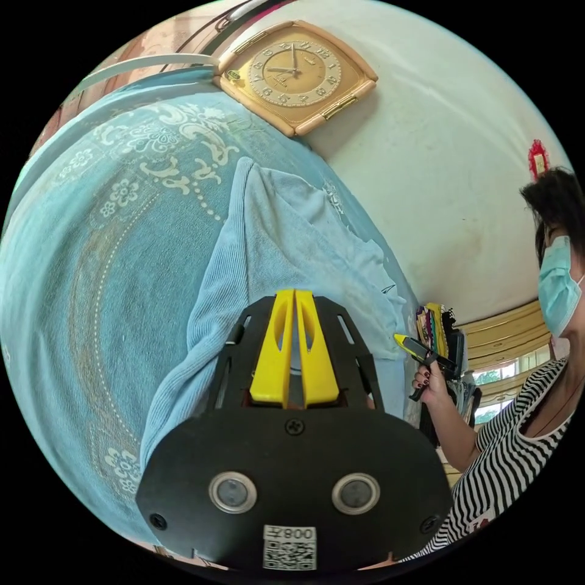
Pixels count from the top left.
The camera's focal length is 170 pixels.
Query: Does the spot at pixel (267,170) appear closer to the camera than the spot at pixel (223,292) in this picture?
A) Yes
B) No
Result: B
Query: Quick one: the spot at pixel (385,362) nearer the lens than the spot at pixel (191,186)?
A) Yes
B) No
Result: B
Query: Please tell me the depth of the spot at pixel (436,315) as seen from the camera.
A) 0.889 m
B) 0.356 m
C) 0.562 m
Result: A
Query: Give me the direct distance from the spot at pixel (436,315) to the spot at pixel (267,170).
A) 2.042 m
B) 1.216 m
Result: B
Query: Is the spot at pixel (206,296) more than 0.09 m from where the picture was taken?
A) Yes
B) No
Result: A
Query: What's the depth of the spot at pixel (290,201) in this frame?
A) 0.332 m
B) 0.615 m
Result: A
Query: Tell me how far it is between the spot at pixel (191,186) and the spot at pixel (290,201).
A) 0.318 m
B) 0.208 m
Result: B
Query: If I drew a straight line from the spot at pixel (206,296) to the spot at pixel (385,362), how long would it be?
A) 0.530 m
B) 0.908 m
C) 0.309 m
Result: A
